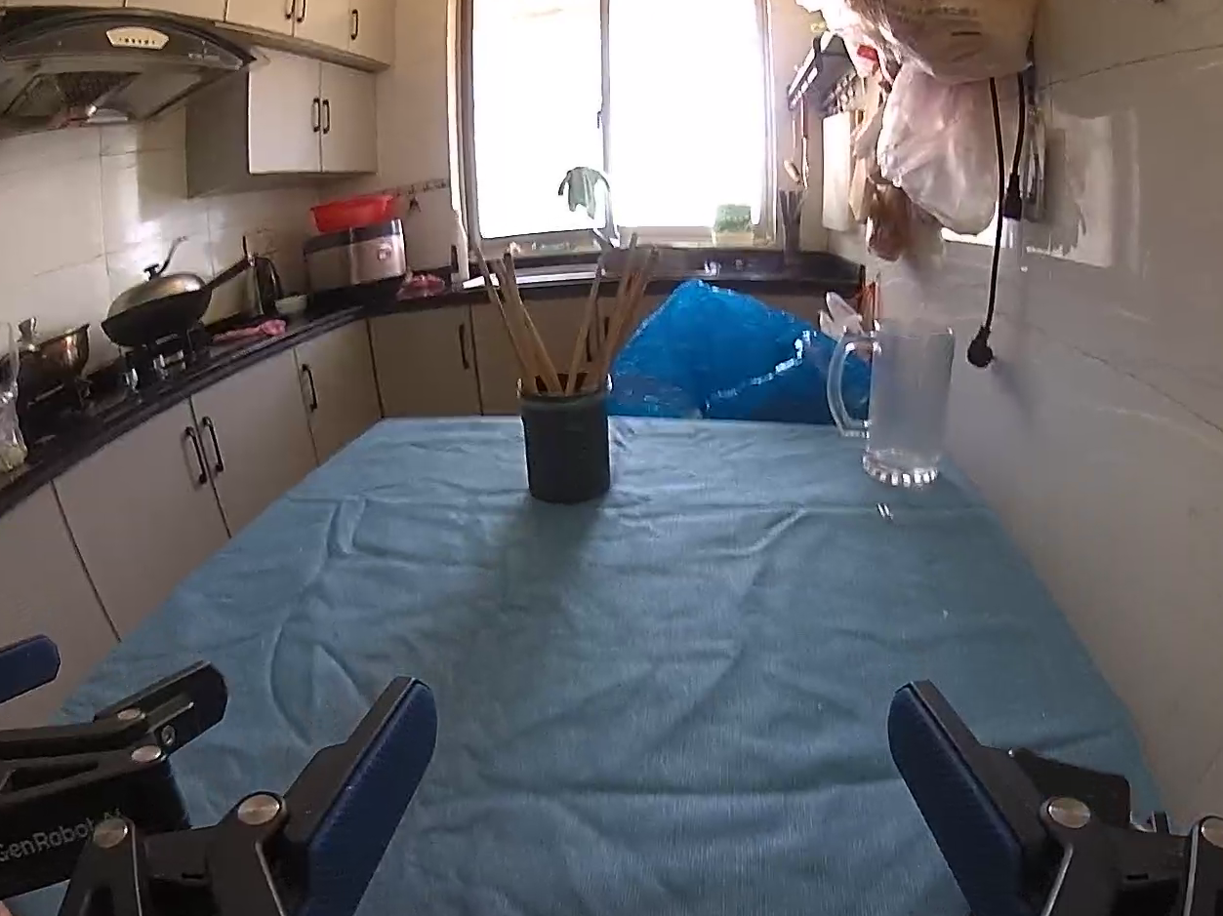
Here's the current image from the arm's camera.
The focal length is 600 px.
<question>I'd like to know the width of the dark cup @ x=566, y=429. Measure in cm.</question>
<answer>7.1 centimetres</answer>
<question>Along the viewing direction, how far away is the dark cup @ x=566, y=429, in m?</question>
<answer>0.485 metres</answer>
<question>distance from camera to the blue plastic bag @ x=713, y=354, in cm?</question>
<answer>92.6 centimetres</answer>
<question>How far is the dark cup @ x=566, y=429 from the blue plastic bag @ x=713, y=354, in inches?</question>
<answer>19.8 inches</answer>
